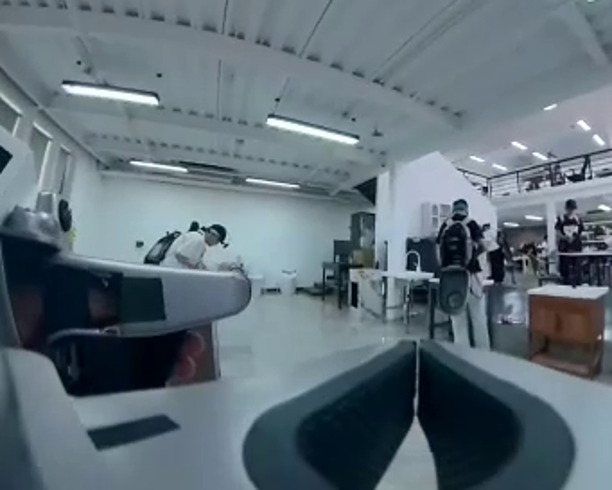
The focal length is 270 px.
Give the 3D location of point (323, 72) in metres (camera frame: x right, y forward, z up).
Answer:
(0.067, 2.314, 1.598)

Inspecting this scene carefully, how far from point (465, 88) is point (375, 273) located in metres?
3.060

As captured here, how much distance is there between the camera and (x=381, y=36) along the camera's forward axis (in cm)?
180.1

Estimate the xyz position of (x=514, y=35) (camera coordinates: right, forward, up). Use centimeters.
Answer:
(147.7, 130.2, 167.6)

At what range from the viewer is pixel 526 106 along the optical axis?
1867 millimetres

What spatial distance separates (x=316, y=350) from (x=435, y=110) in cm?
309.5

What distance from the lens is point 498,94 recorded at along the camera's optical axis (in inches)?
83.54

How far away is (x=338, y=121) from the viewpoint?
3.529 metres

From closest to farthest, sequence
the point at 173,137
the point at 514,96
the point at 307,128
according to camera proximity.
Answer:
the point at 514,96
the point at 307,128
the point at 173,137

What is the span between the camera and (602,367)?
4.240 ft

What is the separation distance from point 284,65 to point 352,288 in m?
3.440

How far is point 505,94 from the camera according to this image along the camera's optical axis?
2.072 m

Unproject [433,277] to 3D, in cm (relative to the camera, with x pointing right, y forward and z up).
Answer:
(167.9, 341.0, -48.0)

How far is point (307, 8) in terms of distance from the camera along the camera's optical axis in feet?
5.439

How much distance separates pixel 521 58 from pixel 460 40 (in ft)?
2.069

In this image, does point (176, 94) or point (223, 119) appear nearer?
point (176, 94)

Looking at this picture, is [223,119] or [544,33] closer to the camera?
[544,33]

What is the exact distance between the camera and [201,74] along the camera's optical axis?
109.49 inches

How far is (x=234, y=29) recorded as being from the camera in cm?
199.6

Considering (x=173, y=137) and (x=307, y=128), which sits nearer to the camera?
(x=307, y=128)

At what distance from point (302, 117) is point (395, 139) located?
1445mm

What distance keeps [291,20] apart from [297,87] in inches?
40.67

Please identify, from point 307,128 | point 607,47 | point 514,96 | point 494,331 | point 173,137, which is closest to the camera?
point 607,47
